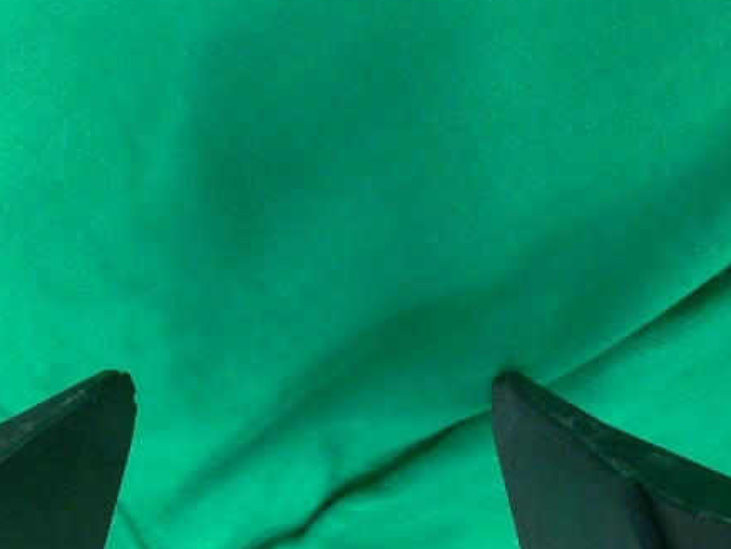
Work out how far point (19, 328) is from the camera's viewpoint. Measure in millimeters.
The distance from the camera to point (19, 328) is 176 millimeters.
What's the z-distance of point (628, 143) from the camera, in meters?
The camera sees point (628, 143) at a depth of 0.135 meters.
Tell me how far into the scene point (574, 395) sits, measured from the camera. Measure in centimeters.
The camera sees point (574, 395) at a depth of 16.4 centimeters.
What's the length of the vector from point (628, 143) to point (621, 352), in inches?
Point (628, 143) and point (621, 352) are 2.0 inches apart.
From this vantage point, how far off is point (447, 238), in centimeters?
Seen from the camera, point (447, 238) lies at a depth of 15.0 centimeters.
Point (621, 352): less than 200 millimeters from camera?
Yes
